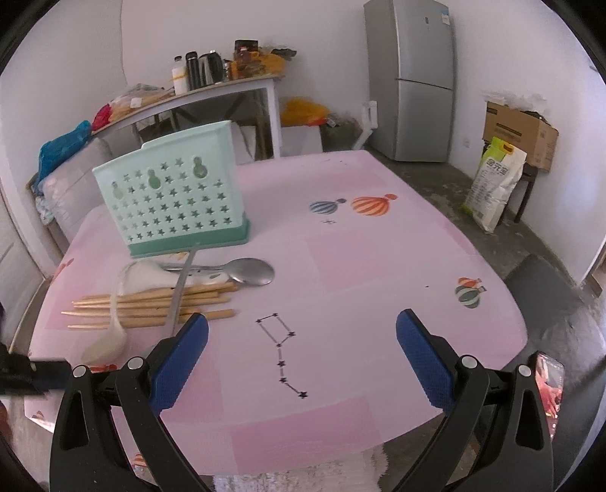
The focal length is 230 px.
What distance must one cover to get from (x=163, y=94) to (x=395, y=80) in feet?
5.31

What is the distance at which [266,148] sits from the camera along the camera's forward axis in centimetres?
161.7

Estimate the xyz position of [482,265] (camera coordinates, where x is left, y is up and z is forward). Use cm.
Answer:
(-22.6, -1.9, 22.4)

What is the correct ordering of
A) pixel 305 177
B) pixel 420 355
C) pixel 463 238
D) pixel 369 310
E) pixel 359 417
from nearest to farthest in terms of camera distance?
pixel 420 355
pixel 359 417
pixel 369 310
pixel 463 238
pixel 305 177

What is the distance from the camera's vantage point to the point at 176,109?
1.55 m

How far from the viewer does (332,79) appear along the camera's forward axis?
175.8 centimetres

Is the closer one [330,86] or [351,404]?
[351,404]

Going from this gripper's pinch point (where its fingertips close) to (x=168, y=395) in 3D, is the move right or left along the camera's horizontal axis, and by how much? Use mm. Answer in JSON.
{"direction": "left", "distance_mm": 47}

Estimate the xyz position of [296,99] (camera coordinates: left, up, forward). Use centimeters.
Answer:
(3.1, 139.2, 183.8)

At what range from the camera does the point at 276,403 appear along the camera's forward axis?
0.446 ft

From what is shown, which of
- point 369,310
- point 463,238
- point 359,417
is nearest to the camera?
point 359,417

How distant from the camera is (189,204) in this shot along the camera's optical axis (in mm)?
241

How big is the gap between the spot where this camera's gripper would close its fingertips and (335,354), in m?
0.06

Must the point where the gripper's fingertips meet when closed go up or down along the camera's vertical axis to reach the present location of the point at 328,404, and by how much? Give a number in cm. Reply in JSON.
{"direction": "down", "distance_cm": 6.9}

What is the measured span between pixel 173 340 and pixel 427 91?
212.7 cm

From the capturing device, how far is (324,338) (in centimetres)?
17.7

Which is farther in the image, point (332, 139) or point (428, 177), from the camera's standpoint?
point (332, 139)

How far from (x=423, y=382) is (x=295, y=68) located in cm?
234.7

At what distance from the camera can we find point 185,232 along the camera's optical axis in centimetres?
26.3

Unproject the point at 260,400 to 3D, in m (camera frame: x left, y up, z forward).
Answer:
(0.028, -0.106, 0.137)

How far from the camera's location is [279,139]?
1014mm

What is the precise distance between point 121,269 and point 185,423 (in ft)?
0.78

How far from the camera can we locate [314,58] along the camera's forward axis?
1.61 m

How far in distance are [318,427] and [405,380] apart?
0.07 m

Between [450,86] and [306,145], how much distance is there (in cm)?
141.6

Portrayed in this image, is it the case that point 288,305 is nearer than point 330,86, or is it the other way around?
point 288,305

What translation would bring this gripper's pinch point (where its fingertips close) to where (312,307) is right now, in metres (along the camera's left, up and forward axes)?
(-0.010, -0.015, 0.073)
